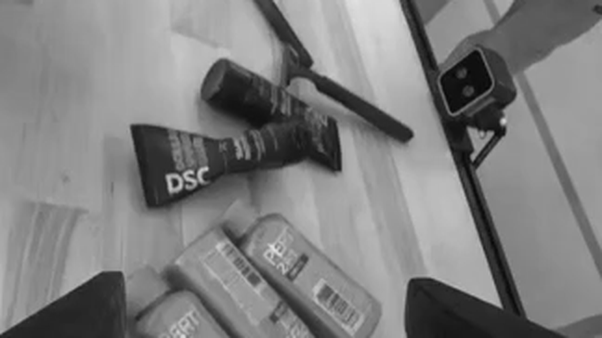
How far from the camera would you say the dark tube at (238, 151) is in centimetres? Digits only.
30.1
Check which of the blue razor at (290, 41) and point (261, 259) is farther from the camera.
blue razor at (290, 41)
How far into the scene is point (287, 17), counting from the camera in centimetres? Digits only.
40.4
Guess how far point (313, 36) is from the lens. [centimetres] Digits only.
41.1
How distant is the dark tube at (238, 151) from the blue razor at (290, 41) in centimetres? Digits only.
11.5
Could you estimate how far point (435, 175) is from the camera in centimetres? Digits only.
41.9
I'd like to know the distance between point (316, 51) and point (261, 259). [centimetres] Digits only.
17.9
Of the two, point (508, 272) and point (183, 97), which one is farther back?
point (508, 272)
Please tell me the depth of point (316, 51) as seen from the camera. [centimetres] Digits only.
40.7
